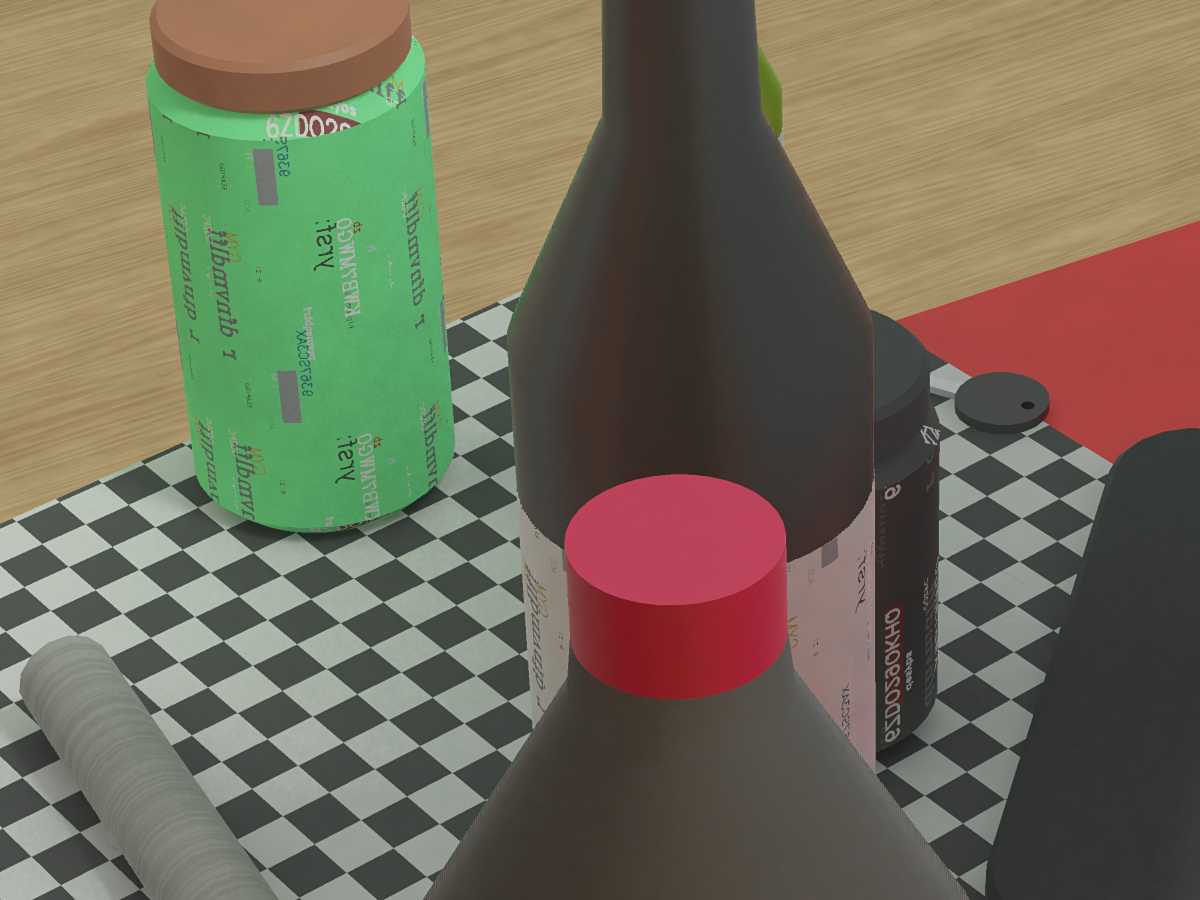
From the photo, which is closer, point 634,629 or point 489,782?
point 634,629

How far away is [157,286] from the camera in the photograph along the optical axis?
277.1 centimetres

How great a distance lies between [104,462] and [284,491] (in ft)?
5.161

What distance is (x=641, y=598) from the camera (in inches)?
19.76

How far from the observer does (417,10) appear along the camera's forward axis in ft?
10.187

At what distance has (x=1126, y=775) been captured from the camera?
93.3 centimetres

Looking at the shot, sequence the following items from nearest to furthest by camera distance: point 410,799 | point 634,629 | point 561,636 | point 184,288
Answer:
point 634,629, point 561,636, point 410,799, point 184,288

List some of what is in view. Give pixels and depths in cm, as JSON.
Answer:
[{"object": "jar", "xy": [303, 255], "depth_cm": 99.1}]

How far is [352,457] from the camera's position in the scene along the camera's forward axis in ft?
3.379

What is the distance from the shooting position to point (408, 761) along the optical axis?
3.168ft

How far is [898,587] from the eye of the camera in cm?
92.6

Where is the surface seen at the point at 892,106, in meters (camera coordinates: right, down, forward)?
(0.227, -0.267, 2.942)

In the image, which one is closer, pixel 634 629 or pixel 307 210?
pixel 634 629

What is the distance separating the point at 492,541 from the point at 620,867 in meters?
0.527

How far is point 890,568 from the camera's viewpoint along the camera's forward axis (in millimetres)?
921

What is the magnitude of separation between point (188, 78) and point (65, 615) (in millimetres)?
154

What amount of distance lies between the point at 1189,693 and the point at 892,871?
1.436 ft

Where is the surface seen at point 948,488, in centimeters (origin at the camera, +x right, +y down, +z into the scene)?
(9.7, 1.1, 105.4)
